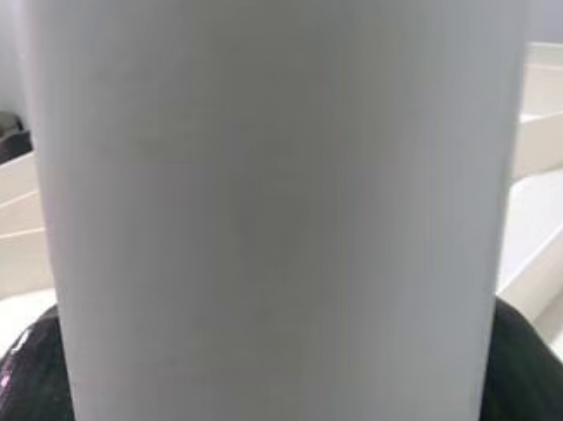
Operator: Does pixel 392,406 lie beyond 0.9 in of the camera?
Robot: Yes
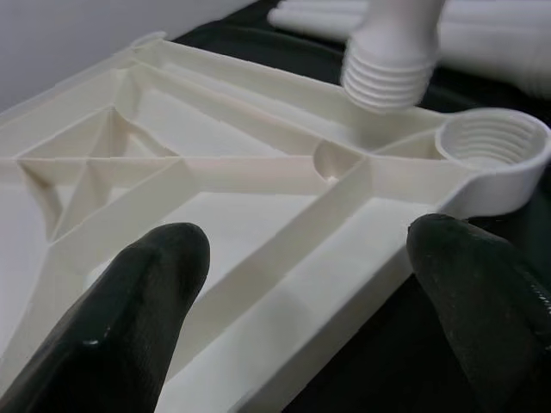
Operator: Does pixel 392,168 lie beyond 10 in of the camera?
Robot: No
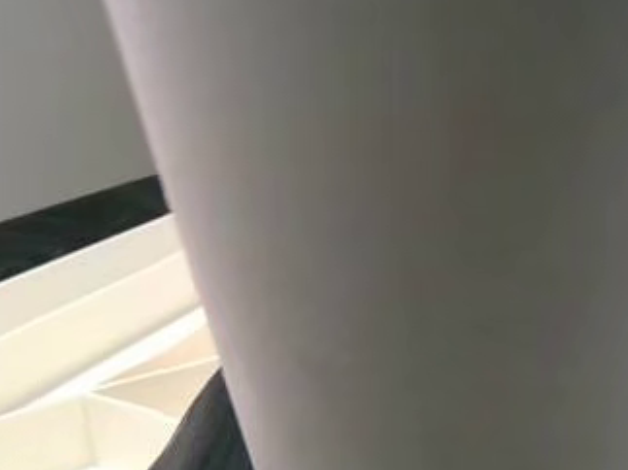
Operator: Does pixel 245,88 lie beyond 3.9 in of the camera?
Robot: No
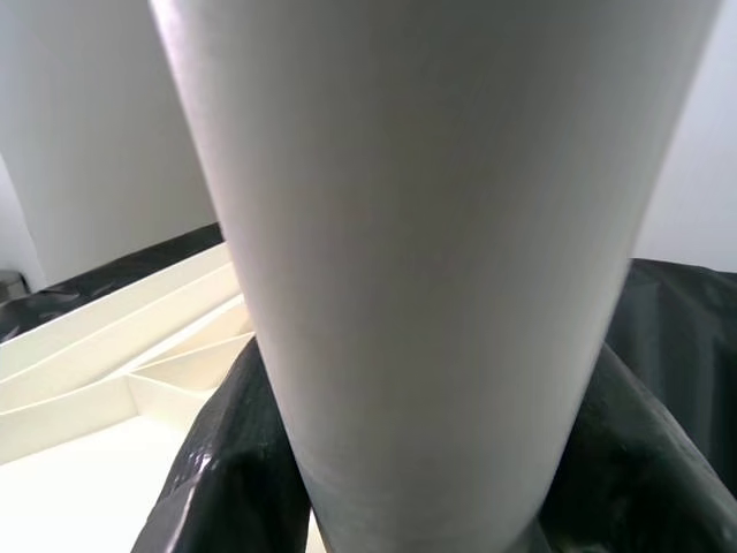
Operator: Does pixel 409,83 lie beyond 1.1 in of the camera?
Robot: Yes
